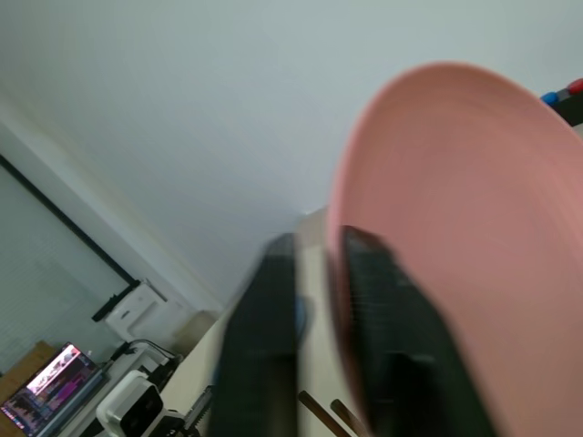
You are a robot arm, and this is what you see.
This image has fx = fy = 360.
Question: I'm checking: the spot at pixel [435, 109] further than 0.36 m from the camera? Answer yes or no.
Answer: No.

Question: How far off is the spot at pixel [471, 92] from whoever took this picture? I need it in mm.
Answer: Roughly 157 mm.

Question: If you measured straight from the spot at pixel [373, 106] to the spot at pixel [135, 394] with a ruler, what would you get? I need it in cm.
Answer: Roughly 30.2 cm.

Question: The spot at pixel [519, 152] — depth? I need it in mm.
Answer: Roughly 176 mm.

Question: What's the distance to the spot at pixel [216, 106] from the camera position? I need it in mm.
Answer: Roughly 916 mm.

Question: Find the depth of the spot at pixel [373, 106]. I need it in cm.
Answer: Roughly 12.1 cm.

